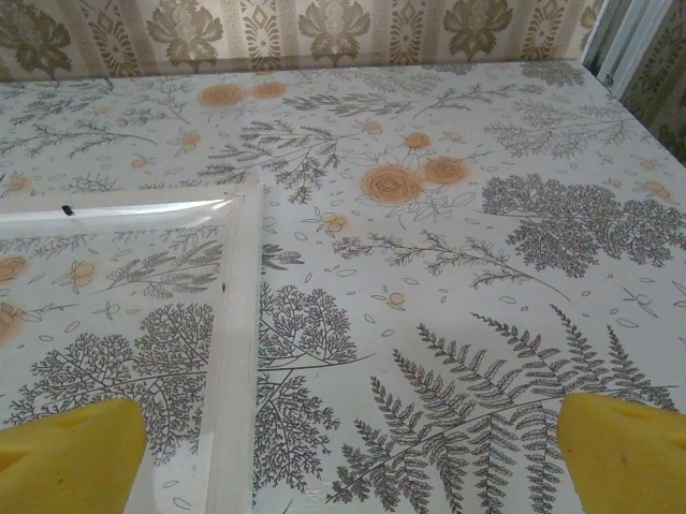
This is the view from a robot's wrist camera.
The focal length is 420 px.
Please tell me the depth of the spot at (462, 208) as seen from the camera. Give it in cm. I'd estimate 26.8 cm.
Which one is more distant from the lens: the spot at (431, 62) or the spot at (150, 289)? The spot at (431, 62), I'd say.
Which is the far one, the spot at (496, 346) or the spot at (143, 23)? Farther: the spot at (143, 23)
